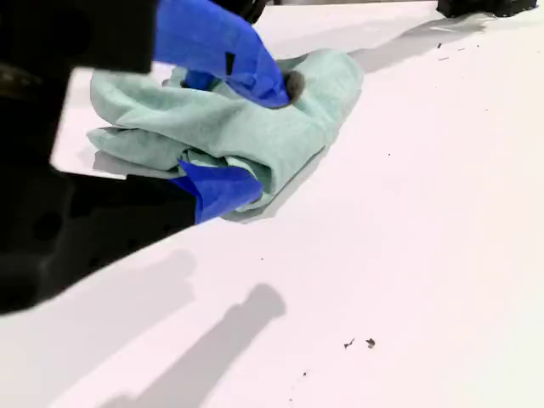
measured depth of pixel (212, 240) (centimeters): 17.8
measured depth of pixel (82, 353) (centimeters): 13.9
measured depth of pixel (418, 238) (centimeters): 16.6
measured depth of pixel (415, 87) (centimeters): 29.9
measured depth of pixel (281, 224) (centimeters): 18.3
